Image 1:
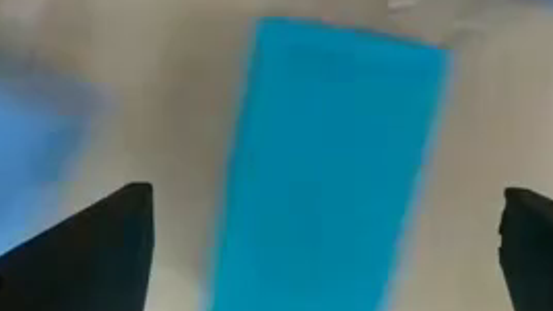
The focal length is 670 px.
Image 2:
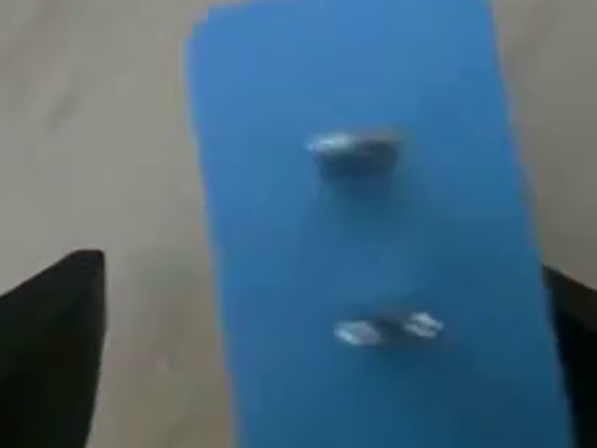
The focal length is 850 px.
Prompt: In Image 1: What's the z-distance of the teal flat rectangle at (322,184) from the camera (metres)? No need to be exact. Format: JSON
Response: {"result_m": 0.12}

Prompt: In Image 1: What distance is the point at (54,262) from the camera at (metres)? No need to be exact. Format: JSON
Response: {"result_m": 0.08}

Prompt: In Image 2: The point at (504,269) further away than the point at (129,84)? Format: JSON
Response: {"result": false}

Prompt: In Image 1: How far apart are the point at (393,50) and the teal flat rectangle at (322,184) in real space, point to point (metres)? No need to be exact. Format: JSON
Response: {"result_m": 0.03}

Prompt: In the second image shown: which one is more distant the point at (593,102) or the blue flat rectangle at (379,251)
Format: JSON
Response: {"result": "point at (593,102)"}

